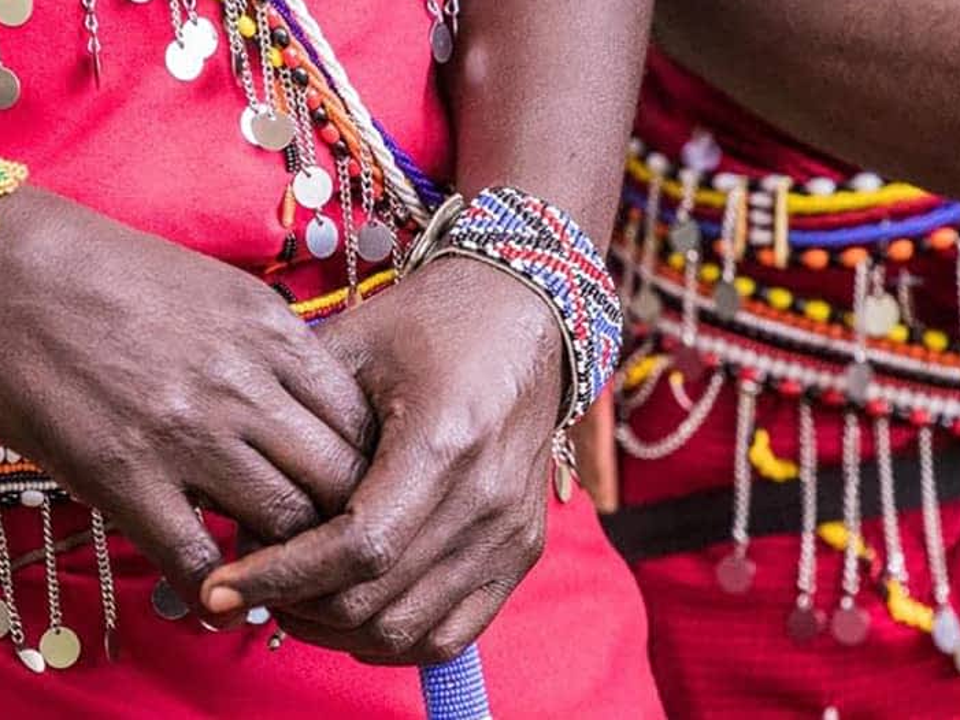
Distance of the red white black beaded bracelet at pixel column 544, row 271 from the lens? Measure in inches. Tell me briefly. About 34.6 inches.
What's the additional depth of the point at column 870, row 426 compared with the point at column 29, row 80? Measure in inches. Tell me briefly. Depth difference is 9.5 inches.
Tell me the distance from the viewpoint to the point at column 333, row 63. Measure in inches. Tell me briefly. The depth is 35.7 inches.
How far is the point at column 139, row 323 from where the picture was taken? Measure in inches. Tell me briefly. Approximately 31.8 inches.
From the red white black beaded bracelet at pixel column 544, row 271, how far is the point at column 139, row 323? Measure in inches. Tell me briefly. Close to 4.9 inches.
